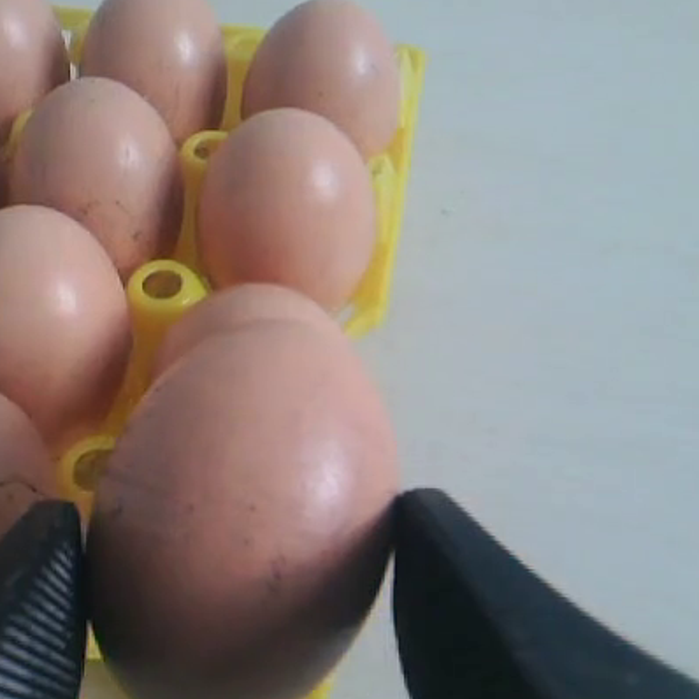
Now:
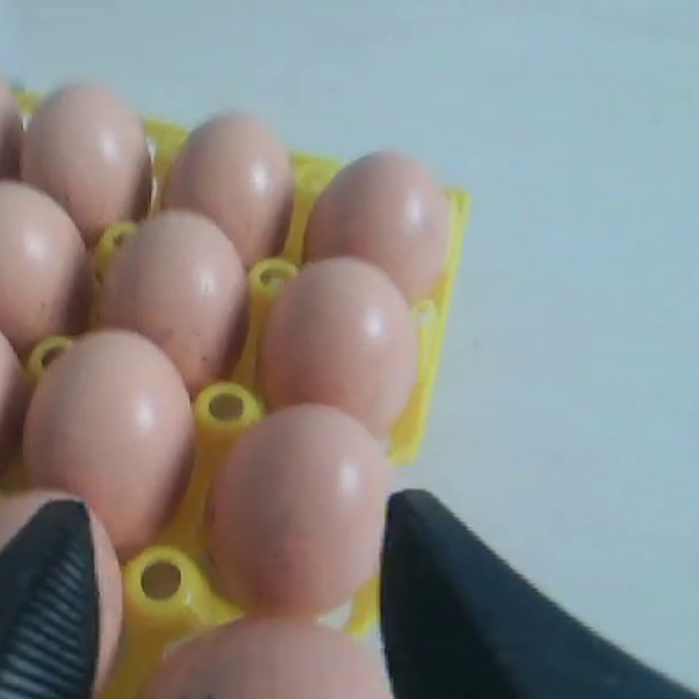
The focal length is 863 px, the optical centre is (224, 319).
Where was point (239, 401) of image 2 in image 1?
[177, 277]
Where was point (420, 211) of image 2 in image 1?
[369, 59]
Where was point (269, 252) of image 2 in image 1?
[203, 123]
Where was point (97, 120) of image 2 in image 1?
out of view
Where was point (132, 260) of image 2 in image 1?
[41, 133]
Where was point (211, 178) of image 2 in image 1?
[129, 44]
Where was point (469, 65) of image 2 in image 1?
out of view
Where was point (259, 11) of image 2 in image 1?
out of view
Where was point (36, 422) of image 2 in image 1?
out of view
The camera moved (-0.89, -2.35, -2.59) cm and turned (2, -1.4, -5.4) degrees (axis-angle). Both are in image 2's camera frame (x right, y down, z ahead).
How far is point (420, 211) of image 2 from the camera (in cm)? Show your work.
Same point in image 1: (369, 59)
Lens distortion: small
Without the rotation = (369, 59) rotated by (-2, 1.4, 5.4) degrees = (412, 106)
Shift in y = 106 - 211 = -105 px
Pixels from centre = 106 - 319 = -213 px
Depth = (focal length * move down - pixels from centre * move ahead) / shift = (863 * (-2.35) - (-213) * (-2.59)) / (-105) = (-2028.05 - 551.67) / (-105) = -2579.72 / (-105) = 24.6 cm
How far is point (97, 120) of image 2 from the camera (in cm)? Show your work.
Same point in image 1: out of view, so can't triangulate
Depth ~ 26.2 cm
